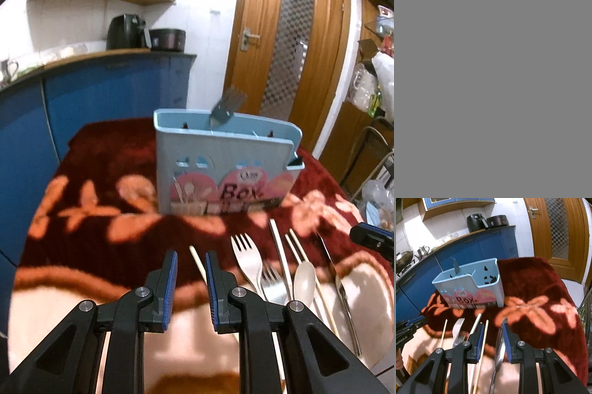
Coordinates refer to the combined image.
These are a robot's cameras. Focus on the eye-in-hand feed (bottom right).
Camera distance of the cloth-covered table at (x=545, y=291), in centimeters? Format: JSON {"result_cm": 24.6}
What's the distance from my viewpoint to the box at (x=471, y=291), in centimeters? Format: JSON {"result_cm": 21.7}
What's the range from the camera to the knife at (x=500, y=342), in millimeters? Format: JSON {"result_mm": 163}
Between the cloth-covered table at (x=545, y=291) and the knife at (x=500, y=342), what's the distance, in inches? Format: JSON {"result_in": 7.7}
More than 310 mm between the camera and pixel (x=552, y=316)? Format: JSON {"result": false}
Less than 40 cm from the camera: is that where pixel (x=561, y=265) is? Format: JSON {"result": false}
